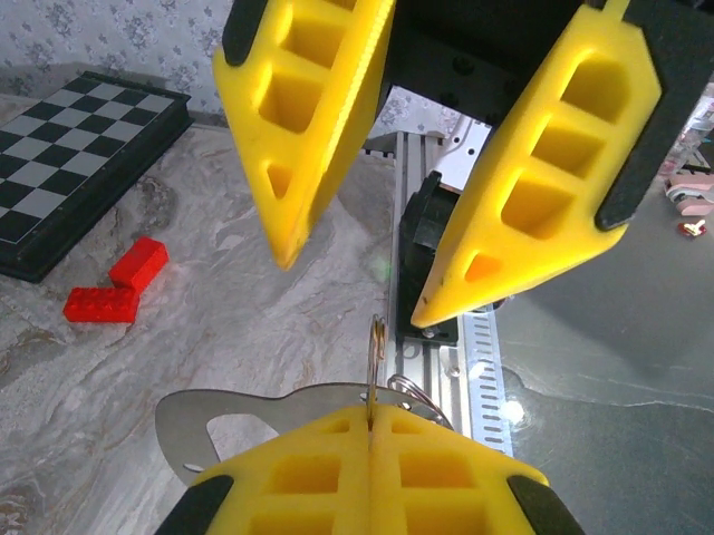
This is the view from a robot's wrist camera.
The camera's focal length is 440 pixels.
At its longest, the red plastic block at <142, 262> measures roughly 6.4 centimeters.
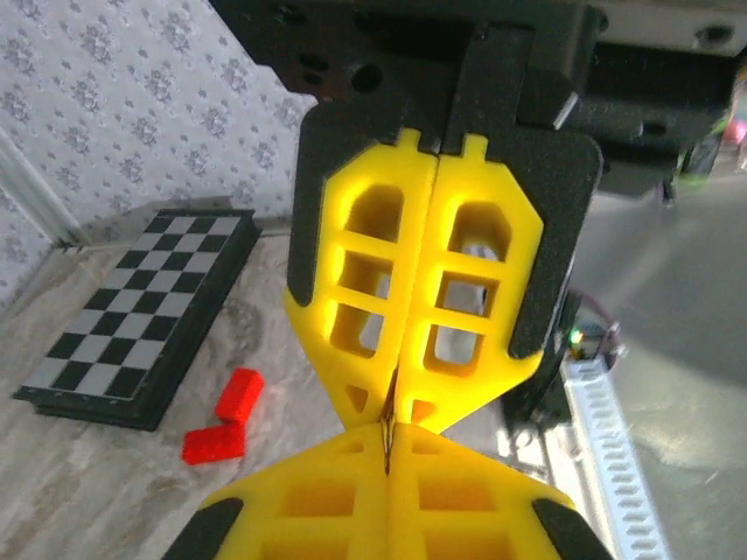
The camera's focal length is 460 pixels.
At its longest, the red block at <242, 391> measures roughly 6.3 centimeters.
